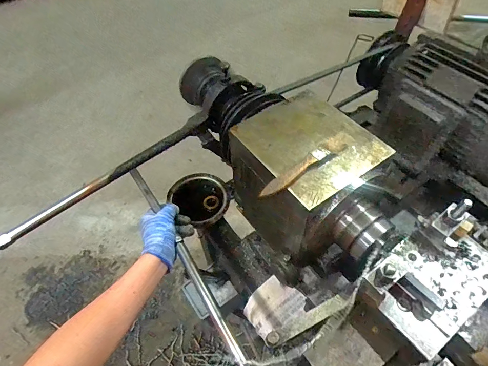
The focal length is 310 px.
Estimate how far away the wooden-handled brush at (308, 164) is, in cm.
38.8
